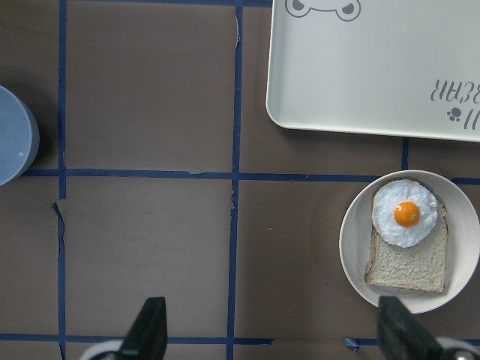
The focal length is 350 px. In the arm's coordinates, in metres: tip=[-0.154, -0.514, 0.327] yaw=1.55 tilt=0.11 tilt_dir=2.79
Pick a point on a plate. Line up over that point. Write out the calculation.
Plate: pixel (462, 219)
Where the gripper would land: (244, 220)
Offset right in the picture ≈ 0.299 m
Offset up in the picture ≈ -0.003 m
Picture right, in the arm's axes = (cos(yaw), sin(yaw)) = (cos(1.55), sin(1.55)) = (0.021, 1.000)
Picture up, in the arm's axes = (-sin(yaw), cos(yaw)) = (-1.000, 0.021)
Move = offset right · picture right + offset up · picture up = 0.299 · (0.021, 1.000) + (-0.003) · (-1.000, 0.021) = (0.009, 0.299) m
New position = tip + move = (-0.154, -0.514) + (0.009, 0.299) = (-0.145, -0.215) m
Length of the move = √(0.009² + 0.299²) = 0.299 m
Already lined up (within 0.02 m)? 0.299 ≥ 0.02, so no
